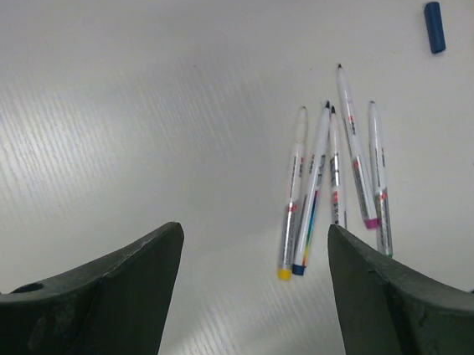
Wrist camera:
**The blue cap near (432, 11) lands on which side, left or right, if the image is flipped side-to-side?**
left

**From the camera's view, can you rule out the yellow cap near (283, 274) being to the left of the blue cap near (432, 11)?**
no

